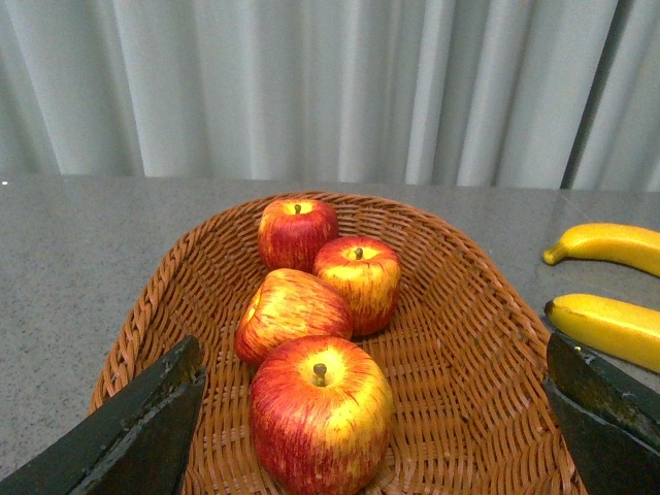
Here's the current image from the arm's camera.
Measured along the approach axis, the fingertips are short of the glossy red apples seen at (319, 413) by 4.0 centimetres.
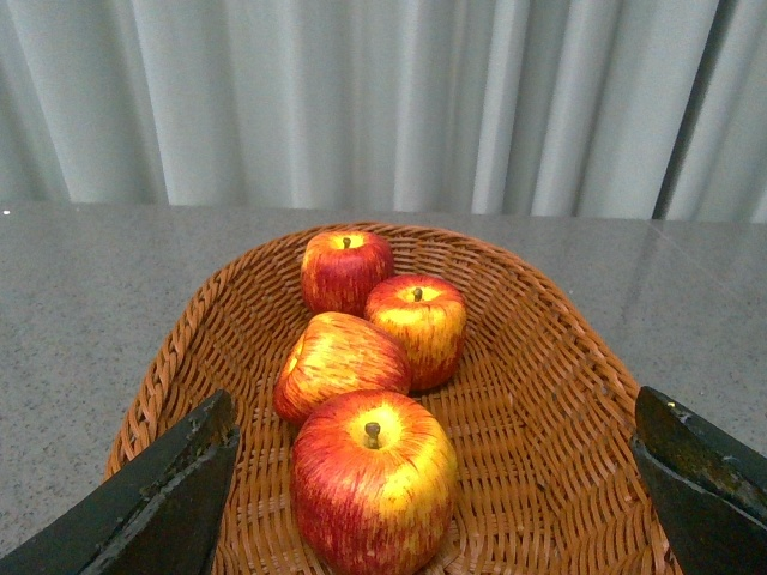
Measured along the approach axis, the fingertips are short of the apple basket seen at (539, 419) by 12.5 centimetres.
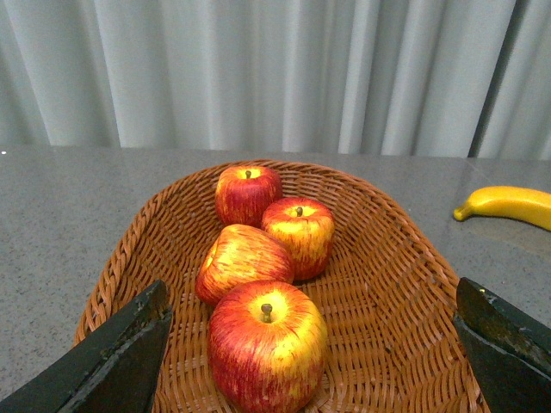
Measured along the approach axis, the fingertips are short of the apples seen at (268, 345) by 4.0 centimetres.
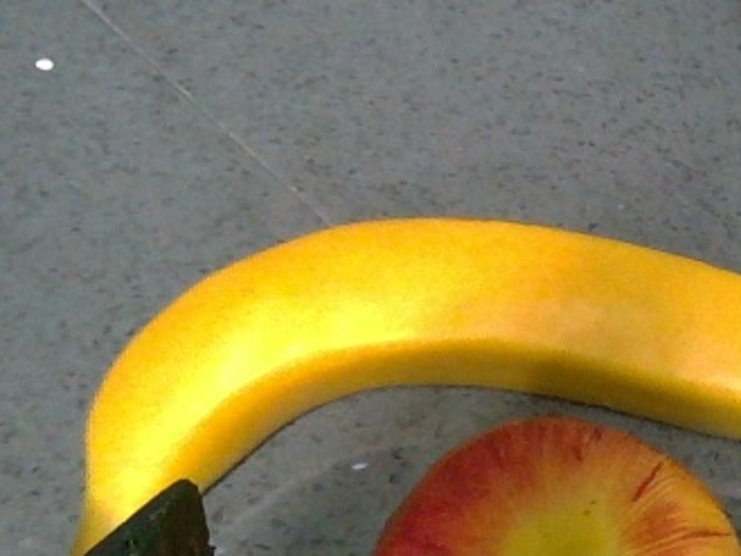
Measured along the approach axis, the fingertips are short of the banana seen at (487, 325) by 9.4 centimetres.
